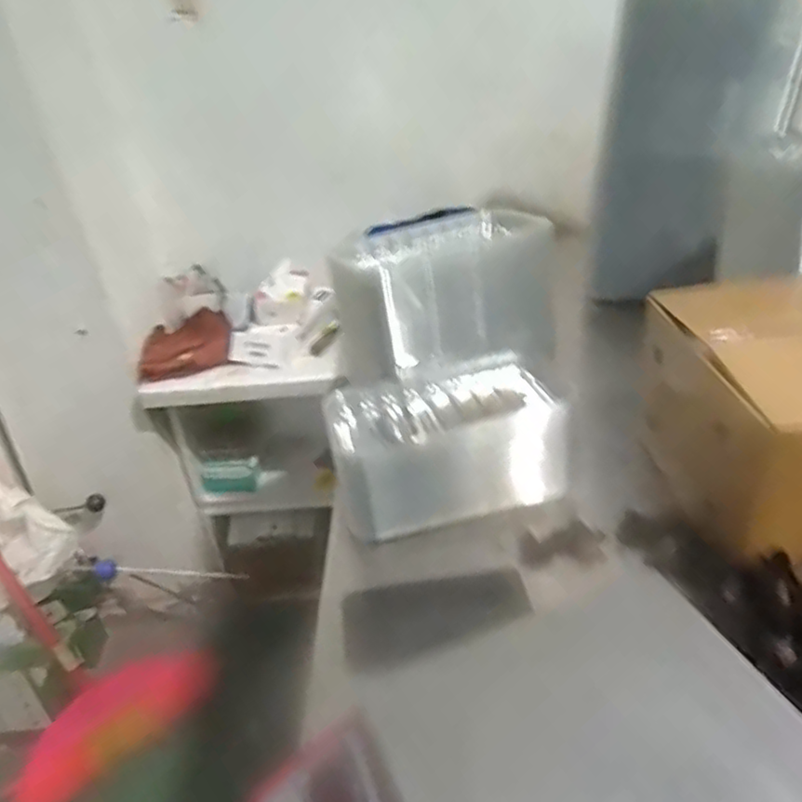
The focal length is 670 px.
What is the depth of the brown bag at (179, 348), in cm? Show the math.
Edge pixels: (139, 359), (232, 331)
Actual span ≈ 18.2 cm
Apparent span = √((232 − 139)² + (359 − 331)²) = 97 px
Distance = focal length × actual span / apparent span = 670 × 18.2 / 97 = 125.7 cm
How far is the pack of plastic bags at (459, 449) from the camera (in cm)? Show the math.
Edge pixels: (334, 467), (568, 418)
Actual span ≈ 24.9 cm
Apparent span = √((568 − 334)² + (467 − 418)²) = 239 px
Distance = focal length × actual span / apparent span = 670 × 24.9 / 239 = 69.8 cm
